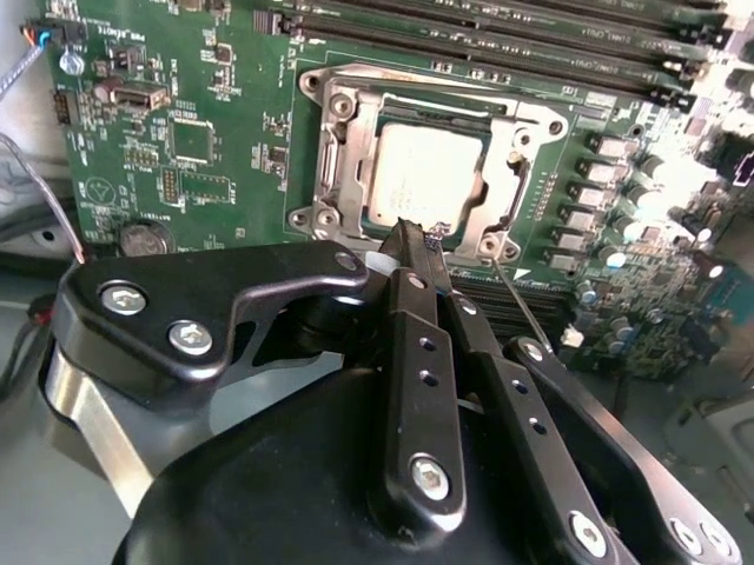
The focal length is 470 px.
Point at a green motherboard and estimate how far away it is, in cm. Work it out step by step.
Position in the image: (203, 146)
Endpoints: (74, 188), (743, 188)
Size in the image = 743 - 74 = 669 px
True size: about 28.2 cm
Depth = focal length * true size / size in the image = 470 * 28.2 / 669 = 19.8 cm
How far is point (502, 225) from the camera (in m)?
0.198
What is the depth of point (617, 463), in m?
0.092
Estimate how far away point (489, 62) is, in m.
0.166
